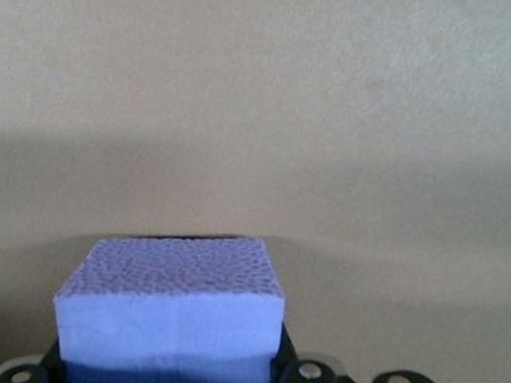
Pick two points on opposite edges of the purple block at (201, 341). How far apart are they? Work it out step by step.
True span ≈ 5.6 cm
Opposite edges: (60, 341), (278, 341)
Span in the image = 278 − 60 = 218 px
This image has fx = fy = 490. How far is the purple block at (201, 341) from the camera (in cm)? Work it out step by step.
Depth = focal length × true span ÷ span in the image = 490 × 5.6 ÷ 218 = 12.6 cm
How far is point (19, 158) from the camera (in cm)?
18.7
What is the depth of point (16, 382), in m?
0.110
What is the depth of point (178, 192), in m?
0.186
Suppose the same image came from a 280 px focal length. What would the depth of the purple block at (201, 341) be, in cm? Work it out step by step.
Depth = focal length × true span ÷ span in the image = 280 × 5.6 ÷ 218 = 7.2 cm
